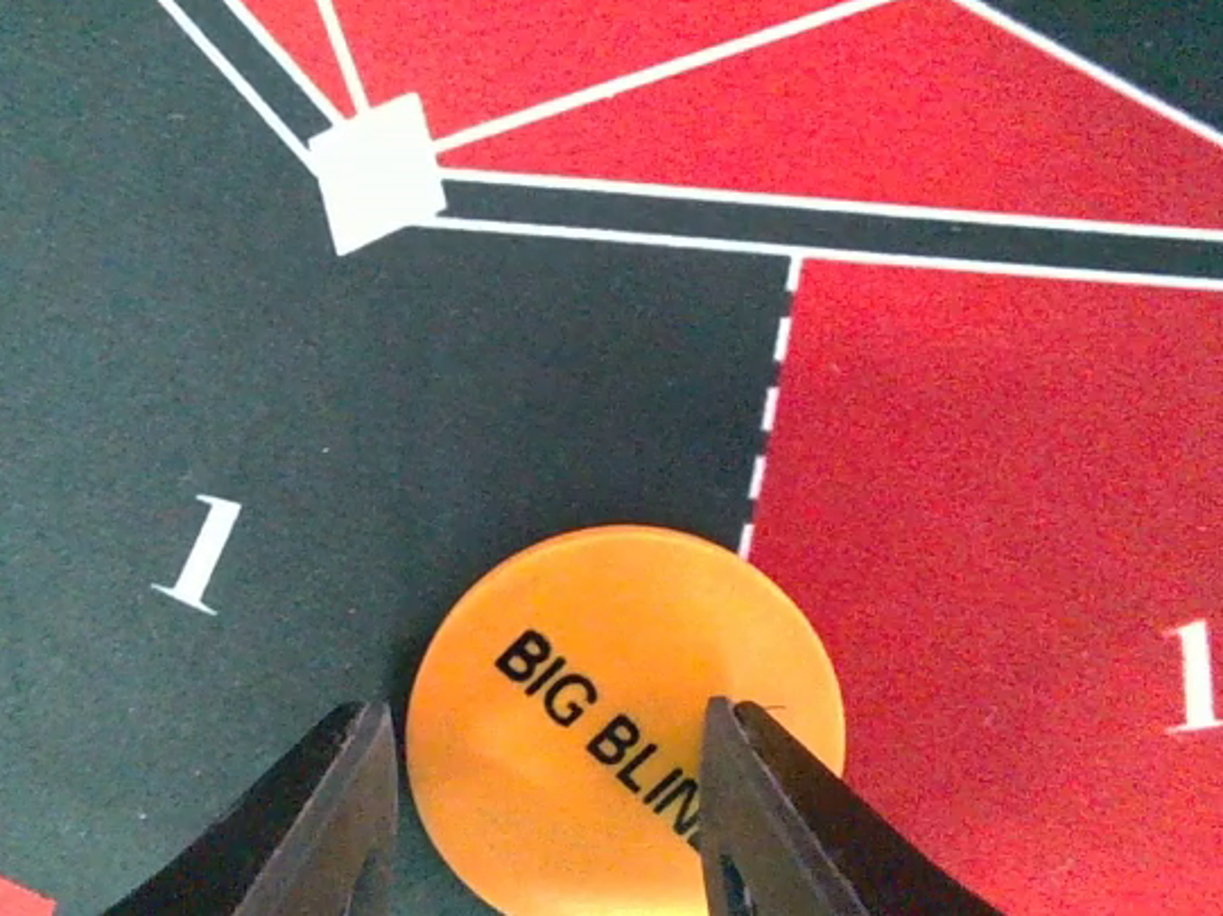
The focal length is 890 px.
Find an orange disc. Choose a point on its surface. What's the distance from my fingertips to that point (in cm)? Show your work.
Where the fingertips would meet: at (546, 755), depth ≈ 9.5 cm
Orange disc: at (559, 729), depth ≈ 9.7 cm
Forward = object depth - fingertip depth = 9.7 - 9.5 = 0.2 cm
Right of the fingertips ≈ 0.2 cm
Down from the fingertips ≈ -0.2 cm
Straight-line distance = sqrt(forward^2 + right^2 + down^2) = sqrt(0.2^2 + 0.2^2 + (-0.2)^2) = 0.3 cm
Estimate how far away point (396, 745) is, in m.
0.10
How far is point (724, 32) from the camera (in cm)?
9.0
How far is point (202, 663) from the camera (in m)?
0.10
